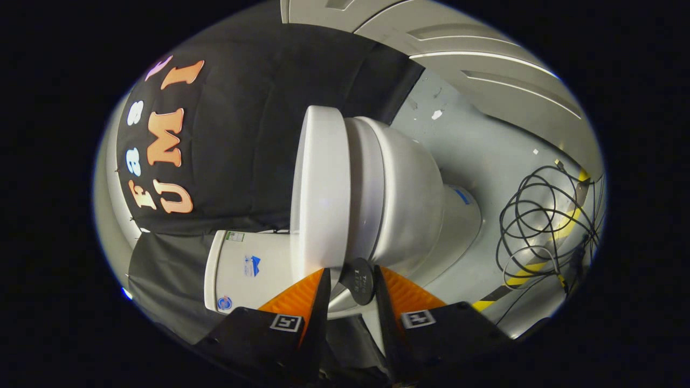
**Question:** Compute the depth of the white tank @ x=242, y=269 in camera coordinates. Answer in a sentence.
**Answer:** I'd estimate 0.424 metres.

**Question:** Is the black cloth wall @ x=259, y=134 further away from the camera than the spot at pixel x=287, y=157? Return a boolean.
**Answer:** False

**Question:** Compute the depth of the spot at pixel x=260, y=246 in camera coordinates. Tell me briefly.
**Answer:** Depth: 0.521 metres.

